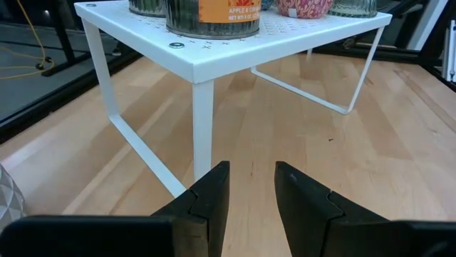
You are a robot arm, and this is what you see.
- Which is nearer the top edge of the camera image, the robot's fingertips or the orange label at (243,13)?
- the orange label at (243,13)
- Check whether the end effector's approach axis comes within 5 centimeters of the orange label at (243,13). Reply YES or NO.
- NO
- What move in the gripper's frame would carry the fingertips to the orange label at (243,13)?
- left: 0.1 centimeters, then up: 7.8 centimeters, then forward: 8.1 centimeters
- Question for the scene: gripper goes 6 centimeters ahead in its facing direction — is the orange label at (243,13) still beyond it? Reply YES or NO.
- YES
